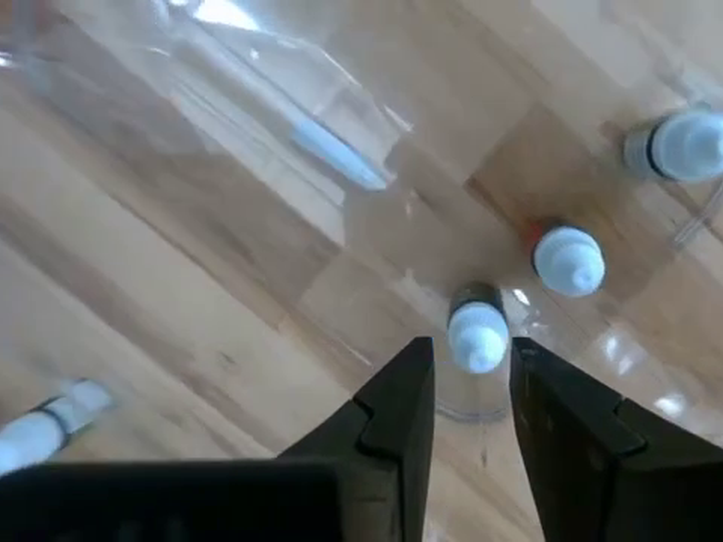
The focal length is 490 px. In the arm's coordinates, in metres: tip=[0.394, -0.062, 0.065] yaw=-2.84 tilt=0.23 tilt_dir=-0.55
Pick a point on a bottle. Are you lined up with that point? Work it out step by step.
Bottle: pixel (476, 331)
Where the gripper would land: (484, 308)
Gap right in the image: about -0.002 m
Gap up in the image: about -0.006 m
Image right, in the arm's axes = (cos(yaw), sin(yaw)) = (cos(-2.84), sin(-2.84)) = (-0.955, -0.297)
Image up, in the arm's axes = (-sin(yaw), cos(yaw)) = (0.297, -0.955)
Move = gap right * image right + gap up * image up = -0.002 * (-0.955, -0.297) + (-0.006) * (0.297, -0.955) = (0.000, 0.006) m
Goal = tip + move = (0.394, -0.062) + (0.000, 0.006) = (0.394, -0.056) m
Length of the move = sqrt(0.000^2 + 0.006^2) = 0.006 m
Lined up (within 0.02 m)? 0.006 < 0.02, so yes
